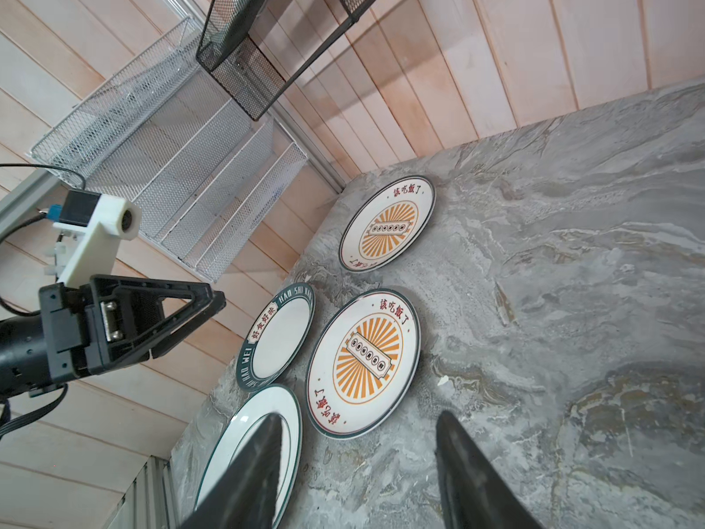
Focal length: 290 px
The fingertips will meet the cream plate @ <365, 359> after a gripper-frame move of 0.013 m right, 0.182 m down and 0.215 m forward.
